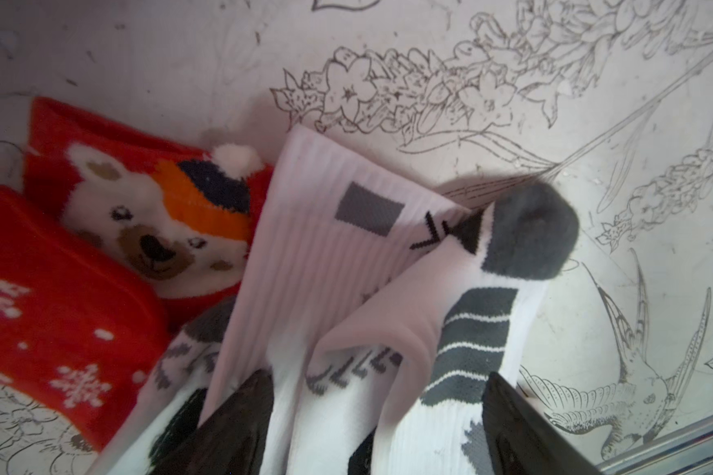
hmm, the red bear sock at (76, 298)... left of my hand or right? Relative to the gripper, the red bear sock at (76, 298) is on the left.
Q: Based on the wrist camera image, which vertical direction must the end effector shift to point directly at the red bear sock at (76, 298)? Judging by the wrist camera, the tool tip reaches alignment with the red bear sock at (76, 298) by moving up.
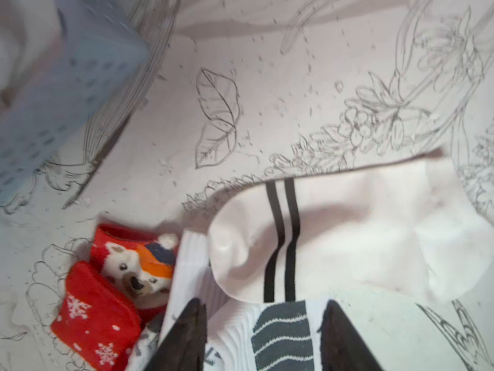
hmm, the red snowflake sock at (96, 324)... left of my hand or right? Relative to the gripper, the red snowflake sock at (96, 324) is on the left.
Q: Based on the wrist camera image, which vertical direction must the end effector shift to point directly at the grey block? Judging by the wrist camera, the tool tip reaches alignment with the grey block by moving down.
